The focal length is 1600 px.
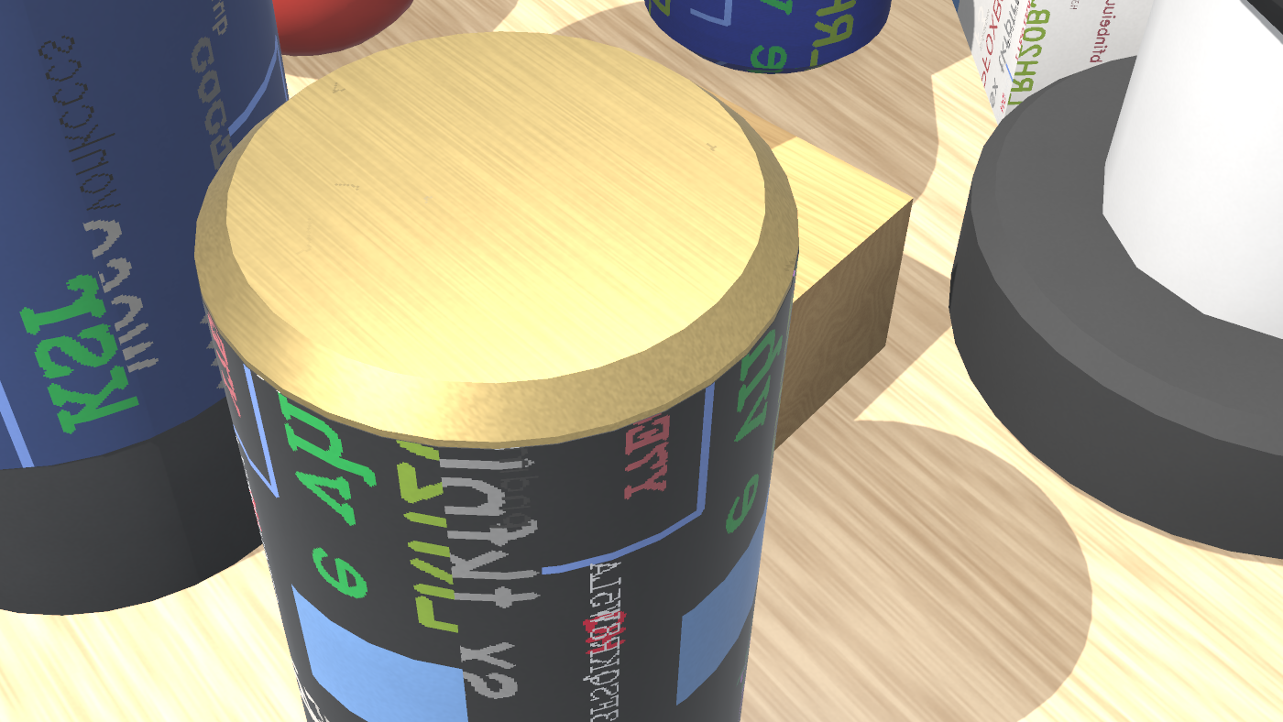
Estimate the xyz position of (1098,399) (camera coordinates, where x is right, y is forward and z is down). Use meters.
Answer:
(0.081, 0.282, 0.007)

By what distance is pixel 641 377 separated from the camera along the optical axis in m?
0.156

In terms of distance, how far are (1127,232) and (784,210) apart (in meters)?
0.143

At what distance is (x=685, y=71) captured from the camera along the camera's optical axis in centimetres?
39.2

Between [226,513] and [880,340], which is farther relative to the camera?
[880,340]

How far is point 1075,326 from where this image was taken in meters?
0.284

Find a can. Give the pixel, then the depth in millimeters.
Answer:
(506, 379), 153 millimeters

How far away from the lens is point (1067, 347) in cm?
28.4

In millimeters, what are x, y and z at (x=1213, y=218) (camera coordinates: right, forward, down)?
(99, 275, -25)

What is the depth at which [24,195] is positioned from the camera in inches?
8.43

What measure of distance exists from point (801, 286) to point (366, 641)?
123 mm

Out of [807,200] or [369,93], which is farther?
[807,200]

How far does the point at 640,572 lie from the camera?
17.5 centimetres

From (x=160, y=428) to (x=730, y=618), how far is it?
0.344 ft

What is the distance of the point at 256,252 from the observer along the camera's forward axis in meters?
0.165

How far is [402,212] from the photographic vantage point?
0.557ft

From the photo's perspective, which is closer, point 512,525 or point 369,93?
point 512,525

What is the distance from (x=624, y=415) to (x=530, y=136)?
4.0 cm
